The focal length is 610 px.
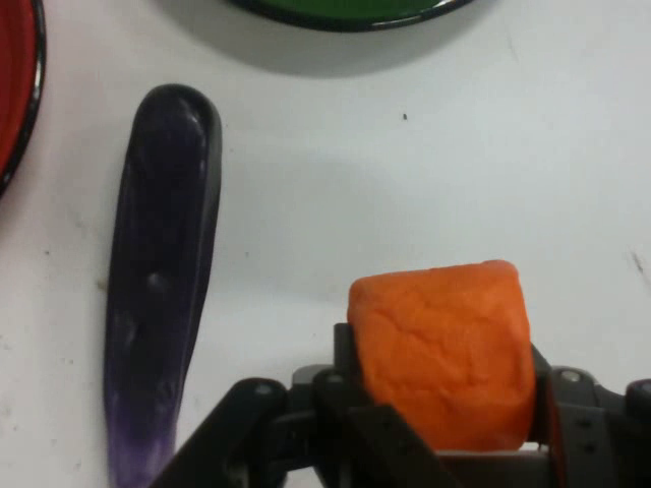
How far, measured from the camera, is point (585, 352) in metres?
0.270

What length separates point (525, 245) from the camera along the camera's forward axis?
27.6cm

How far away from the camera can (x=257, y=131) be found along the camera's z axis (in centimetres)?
28.2

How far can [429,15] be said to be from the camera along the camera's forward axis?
0.285 meters

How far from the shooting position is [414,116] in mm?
284

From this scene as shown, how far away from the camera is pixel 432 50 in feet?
0.944

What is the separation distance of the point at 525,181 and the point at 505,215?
0.018 meters

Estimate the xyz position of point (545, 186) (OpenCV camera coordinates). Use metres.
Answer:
(0.099, -0.026, 0.280)

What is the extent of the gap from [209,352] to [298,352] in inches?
1.53

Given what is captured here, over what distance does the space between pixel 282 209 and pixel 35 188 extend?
0.362ft

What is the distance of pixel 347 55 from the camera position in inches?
11.30

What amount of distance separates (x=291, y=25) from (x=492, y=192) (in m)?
0.119

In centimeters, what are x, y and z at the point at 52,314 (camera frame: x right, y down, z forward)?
(-11.9, 3.1, 26.9)

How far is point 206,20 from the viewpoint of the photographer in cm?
28.8

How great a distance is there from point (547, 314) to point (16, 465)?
0.236m

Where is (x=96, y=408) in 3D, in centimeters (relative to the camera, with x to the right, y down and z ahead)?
(-9.8, 7.0, 26.4)

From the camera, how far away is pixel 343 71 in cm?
28.6

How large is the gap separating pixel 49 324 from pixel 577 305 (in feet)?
0.757
